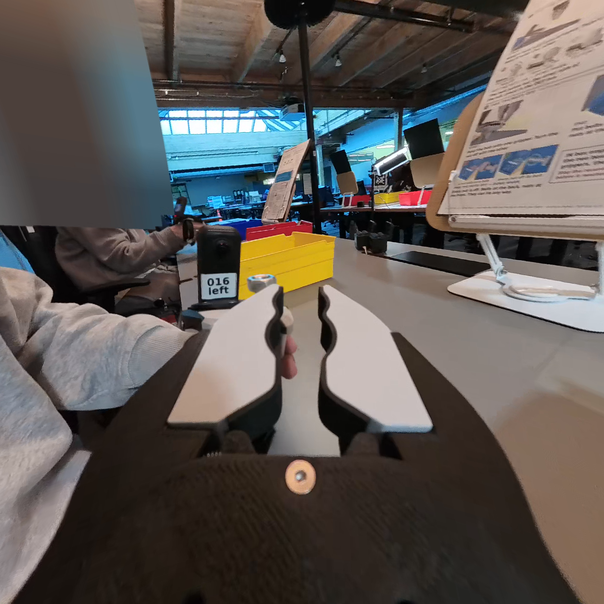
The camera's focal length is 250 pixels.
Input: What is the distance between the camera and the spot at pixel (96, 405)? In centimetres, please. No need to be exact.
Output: 31 cm
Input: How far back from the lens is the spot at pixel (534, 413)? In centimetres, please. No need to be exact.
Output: 23 cm
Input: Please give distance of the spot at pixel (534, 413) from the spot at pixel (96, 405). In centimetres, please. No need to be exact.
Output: 47 cm
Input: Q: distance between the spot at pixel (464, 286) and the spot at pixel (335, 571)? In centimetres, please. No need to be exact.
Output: 57 cm
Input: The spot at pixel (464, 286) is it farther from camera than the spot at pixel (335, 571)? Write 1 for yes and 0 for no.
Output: 1
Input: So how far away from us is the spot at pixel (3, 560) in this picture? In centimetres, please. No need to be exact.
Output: 17 cm
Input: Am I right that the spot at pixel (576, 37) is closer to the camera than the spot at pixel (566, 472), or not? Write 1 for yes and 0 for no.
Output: 0
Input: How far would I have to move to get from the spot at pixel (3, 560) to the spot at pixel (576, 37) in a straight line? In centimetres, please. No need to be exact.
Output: 80 cm
